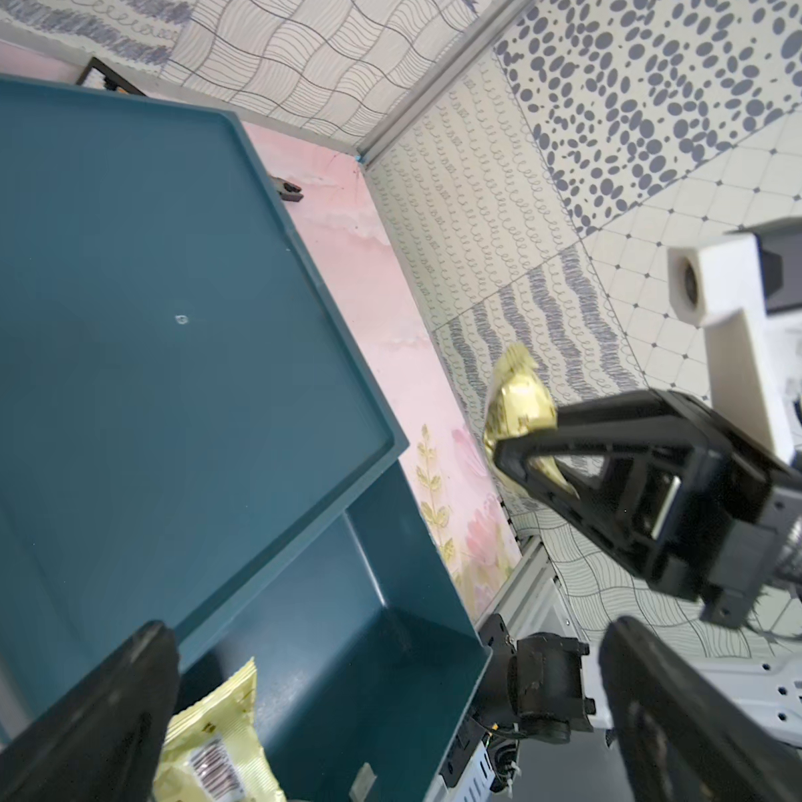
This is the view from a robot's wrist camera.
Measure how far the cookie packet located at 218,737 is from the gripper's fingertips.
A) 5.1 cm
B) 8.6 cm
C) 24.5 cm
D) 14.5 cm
D
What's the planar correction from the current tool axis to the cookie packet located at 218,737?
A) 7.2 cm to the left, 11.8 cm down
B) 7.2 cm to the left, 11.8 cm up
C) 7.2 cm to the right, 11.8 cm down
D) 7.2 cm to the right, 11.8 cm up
A
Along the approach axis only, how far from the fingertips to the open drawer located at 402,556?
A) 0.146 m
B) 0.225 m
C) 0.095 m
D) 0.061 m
A
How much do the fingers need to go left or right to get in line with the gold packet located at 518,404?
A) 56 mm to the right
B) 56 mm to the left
A
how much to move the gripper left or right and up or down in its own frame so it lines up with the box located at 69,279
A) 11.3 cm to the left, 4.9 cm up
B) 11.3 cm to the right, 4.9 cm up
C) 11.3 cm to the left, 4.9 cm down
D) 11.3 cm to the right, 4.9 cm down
A
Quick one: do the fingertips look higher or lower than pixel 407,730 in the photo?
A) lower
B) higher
B
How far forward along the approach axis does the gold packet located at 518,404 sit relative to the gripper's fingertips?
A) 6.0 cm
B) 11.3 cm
B
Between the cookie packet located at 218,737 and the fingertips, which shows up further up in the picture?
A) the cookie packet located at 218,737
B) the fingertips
B
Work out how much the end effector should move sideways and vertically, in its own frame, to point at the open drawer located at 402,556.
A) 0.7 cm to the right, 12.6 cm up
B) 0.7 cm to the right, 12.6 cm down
B
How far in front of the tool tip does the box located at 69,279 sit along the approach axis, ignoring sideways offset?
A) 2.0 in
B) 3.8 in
B
